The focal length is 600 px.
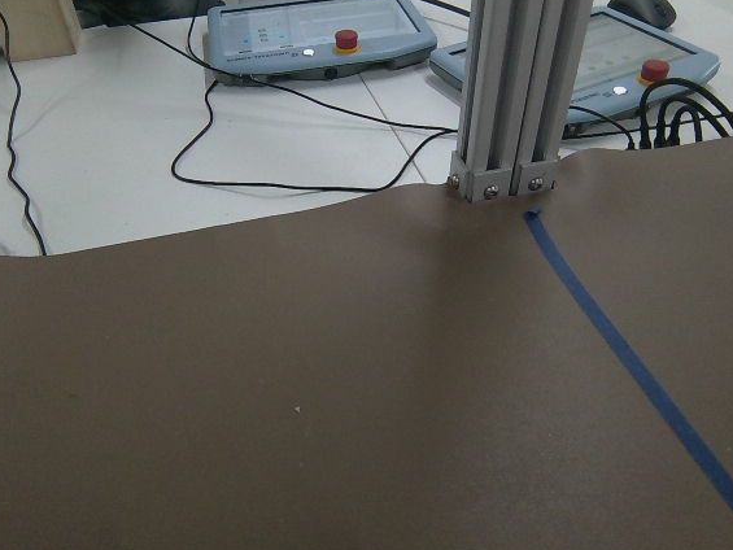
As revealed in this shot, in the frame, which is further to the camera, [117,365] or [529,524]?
[117,365]

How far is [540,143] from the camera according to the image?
1.277 ft

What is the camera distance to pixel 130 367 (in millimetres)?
314

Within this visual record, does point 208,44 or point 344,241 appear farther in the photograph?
point 208,44

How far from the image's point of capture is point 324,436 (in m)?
0.283

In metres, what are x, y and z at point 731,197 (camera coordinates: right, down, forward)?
(0.248, -0.053, 0.411)

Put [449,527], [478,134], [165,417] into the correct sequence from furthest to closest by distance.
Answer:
1. [478,134]
2. [165,417]
3. [449,527]

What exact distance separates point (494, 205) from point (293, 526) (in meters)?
0.243

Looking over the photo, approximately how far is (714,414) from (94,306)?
1.088ft

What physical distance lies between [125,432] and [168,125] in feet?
1.623

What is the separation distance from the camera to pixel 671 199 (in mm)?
411

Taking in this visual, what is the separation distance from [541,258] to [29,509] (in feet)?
0.976

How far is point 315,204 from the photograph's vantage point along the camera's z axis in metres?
0.584

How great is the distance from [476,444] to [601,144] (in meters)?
0.463

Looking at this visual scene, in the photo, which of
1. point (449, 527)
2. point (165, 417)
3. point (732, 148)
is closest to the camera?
point (449, 527)

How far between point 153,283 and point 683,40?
734 mm

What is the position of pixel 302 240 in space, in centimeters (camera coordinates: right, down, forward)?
(-4.1, -2.2, 38.5)

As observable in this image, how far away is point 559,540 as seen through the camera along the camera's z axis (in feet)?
0.808

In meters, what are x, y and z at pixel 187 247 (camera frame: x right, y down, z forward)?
(-0.114, -0.018, 0.382)

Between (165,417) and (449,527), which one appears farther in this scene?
(165,417)

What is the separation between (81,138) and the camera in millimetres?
682

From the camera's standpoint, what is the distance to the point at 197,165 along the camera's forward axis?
0.637 metres

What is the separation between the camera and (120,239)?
0.549 meters
